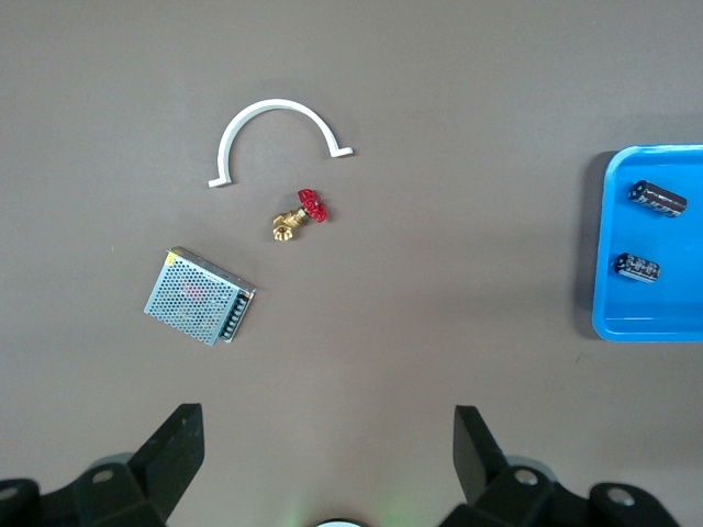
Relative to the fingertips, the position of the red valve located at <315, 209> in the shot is higher.
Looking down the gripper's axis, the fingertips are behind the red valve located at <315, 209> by 406mm.
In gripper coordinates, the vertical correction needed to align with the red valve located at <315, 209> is 105mm up.
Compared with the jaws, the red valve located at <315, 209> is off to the left.
